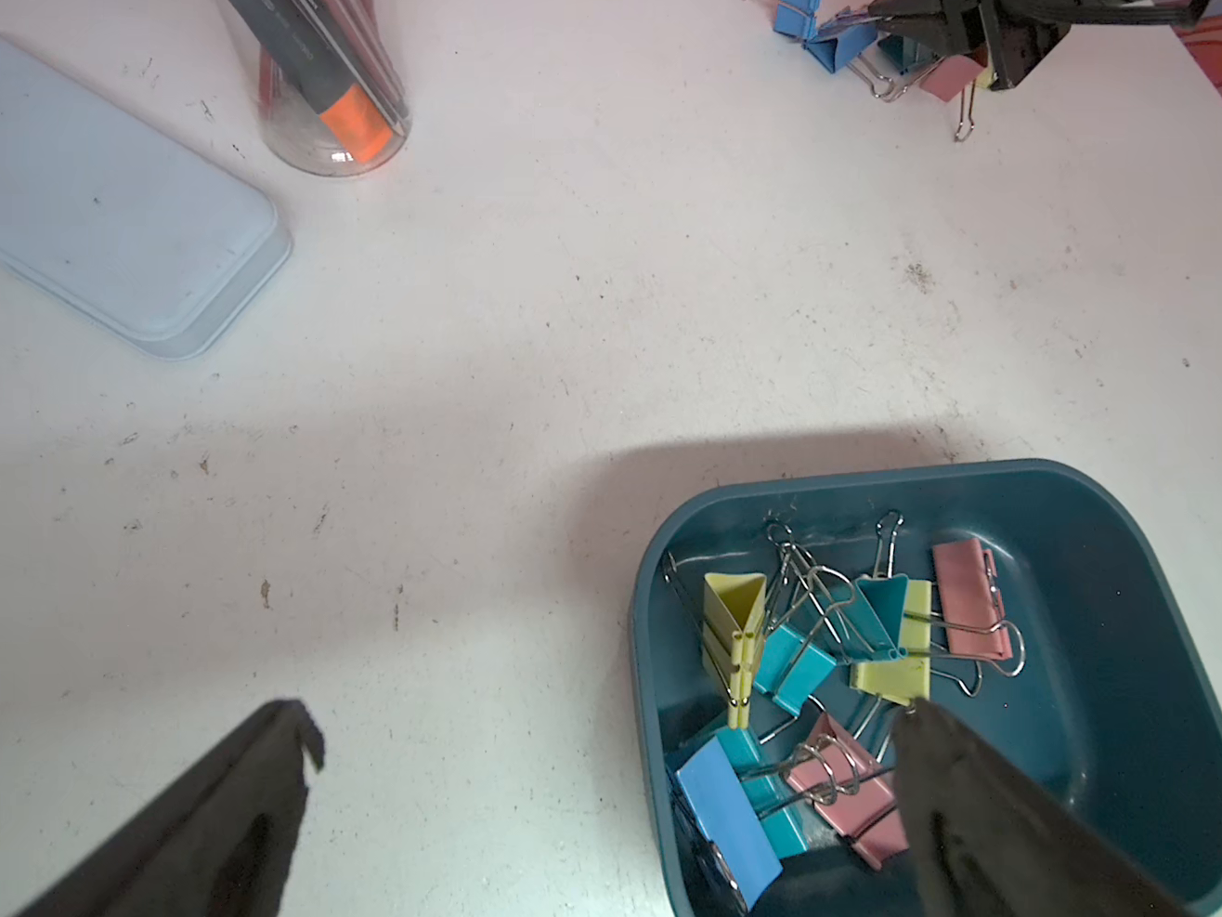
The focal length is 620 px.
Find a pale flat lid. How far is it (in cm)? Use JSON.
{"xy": [49, 187], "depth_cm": 29.1}
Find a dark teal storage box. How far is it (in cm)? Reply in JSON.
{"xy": [1129, 709], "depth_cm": 28.8}
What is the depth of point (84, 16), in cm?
36.8
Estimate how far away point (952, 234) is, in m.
0.425
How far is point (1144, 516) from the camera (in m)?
0.366
